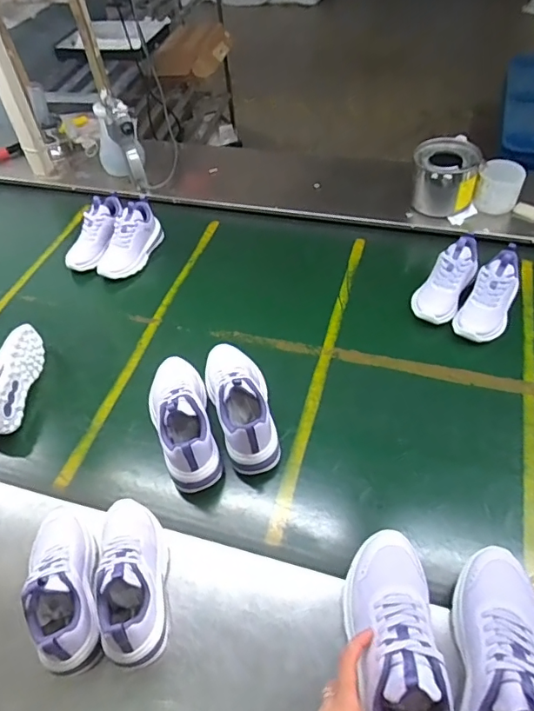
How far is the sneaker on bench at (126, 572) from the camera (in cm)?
62.5
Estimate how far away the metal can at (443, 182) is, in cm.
114.9
